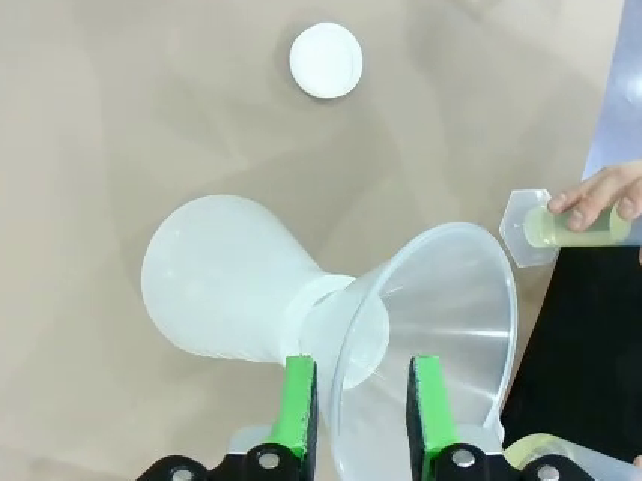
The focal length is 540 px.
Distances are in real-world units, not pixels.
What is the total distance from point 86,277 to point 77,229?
0.030 m

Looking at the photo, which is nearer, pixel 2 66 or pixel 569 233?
pixel 2 66

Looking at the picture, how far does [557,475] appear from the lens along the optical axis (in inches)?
3.68

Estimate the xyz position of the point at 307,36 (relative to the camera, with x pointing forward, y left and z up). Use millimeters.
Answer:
(365, 10, 143)

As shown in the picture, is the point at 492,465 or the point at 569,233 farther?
the point at 569,233

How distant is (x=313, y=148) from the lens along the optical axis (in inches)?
15.09

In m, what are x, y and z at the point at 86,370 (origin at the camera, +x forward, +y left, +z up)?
(0.322, 0.151, -0.082)

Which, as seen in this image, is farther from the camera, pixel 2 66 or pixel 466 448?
pixel 2 66

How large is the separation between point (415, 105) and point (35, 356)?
1.091 feet

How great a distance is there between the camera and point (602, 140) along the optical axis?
190.7 centimetres

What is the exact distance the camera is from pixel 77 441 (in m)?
0.321

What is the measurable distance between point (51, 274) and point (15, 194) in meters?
0.054

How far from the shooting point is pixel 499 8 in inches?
17.99

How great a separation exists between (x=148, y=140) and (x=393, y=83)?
193mm

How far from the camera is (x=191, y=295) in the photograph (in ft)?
1.107

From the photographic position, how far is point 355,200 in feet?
1.325

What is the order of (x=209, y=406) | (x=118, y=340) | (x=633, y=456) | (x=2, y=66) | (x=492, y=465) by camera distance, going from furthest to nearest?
(x=633, y=456) > (x=209, y=406) > (x=118, y=340) > (x=2, y=66) > (x=492, y=465)

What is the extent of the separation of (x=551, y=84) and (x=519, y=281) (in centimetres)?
19.9

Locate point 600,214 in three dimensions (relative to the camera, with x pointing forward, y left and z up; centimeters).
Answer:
(34.6, -19.4, 1.9)

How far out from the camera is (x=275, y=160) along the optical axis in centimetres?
37.1

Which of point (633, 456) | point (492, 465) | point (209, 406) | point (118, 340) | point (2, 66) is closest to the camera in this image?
point (492, 465)

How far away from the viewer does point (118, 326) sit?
1.084 ft

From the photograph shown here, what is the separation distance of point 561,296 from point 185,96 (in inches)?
16.13
